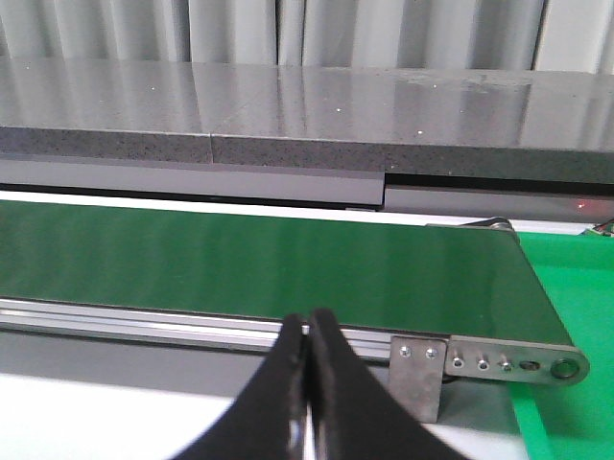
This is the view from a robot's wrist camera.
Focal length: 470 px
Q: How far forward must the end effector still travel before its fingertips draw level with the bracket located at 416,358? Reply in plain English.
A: The fingertips would draw level with the bracket located at 416,358 after a forward move of 6.0 in.
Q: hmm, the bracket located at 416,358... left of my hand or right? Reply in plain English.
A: Relative to my fingers, the bracket located at 416,358 is on my right.
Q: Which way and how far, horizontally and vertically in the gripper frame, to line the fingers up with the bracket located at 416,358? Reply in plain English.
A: In gripper coordinates, pointing the fingers straight at the bracket located at 416,358 calls for a shift of 2.6 in to the right and 4.6 in down.
